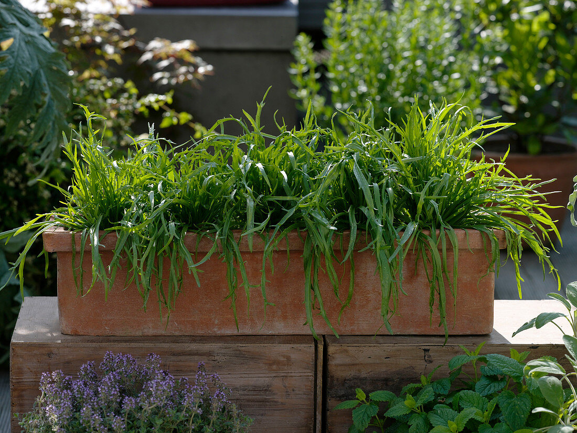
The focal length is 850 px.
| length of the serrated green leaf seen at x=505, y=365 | 5 cm |
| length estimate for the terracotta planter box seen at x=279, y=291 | 57 cm |
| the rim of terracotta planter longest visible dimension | 59 cm |
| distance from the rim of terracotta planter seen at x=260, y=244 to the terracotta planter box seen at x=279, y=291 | 8 cm |
